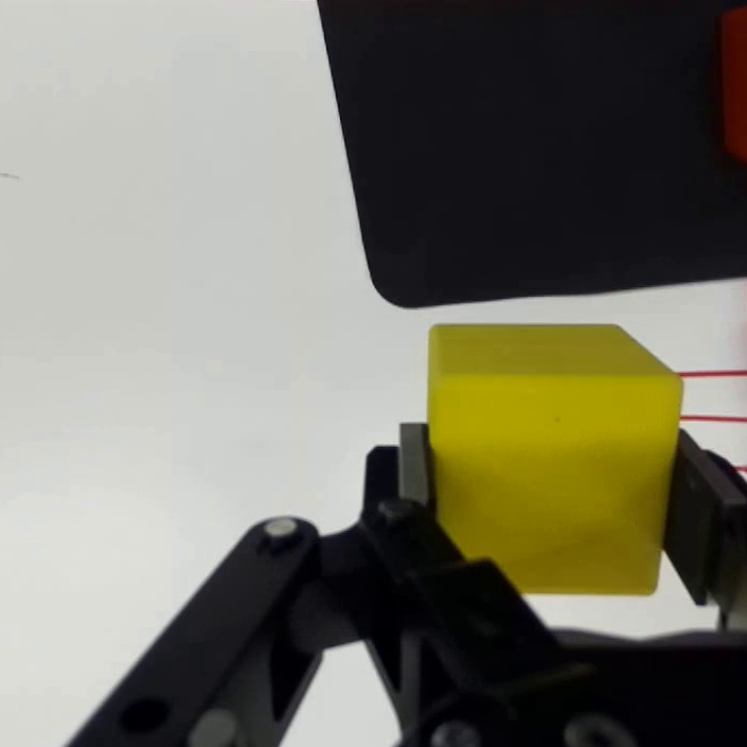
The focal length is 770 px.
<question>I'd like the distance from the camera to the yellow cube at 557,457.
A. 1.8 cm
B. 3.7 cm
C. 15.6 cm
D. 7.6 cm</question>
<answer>C</answer>
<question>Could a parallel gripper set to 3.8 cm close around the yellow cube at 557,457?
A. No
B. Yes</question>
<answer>A</answer>
